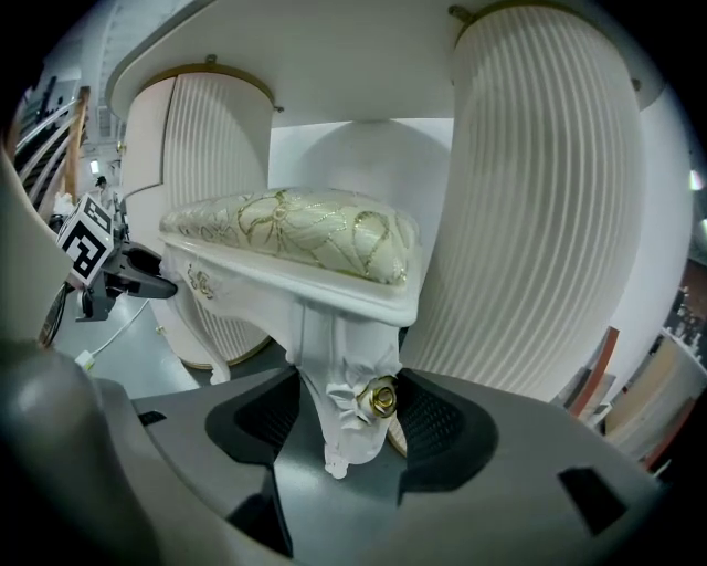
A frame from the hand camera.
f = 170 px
Input: is the camera less than 21 cm away from the surface at <319, 170>
(Y/N)
Output: N.
Input: How far from the camera would you say the surface at <356, 166> is?
Output: About 49.6 cm.
Input: So is the surface at <352, 142> further from the camera than 70 cm, would you say? (Y/N)
Output: N.
Input: does the surface at <346, 177> exceed 40 cm in distance from the camera
(Y/N)
Output: Y.
Input: How far does the camera sit from the surface at <350, 187>?
Output: About 53.3 cm.
Input: How far is the surface at <349, 159> from me, looking through this camera?
Output: About 49.1 cm.
Input: Depth reading at the surface at <322, 153>?
Output: About 48.5 cm.
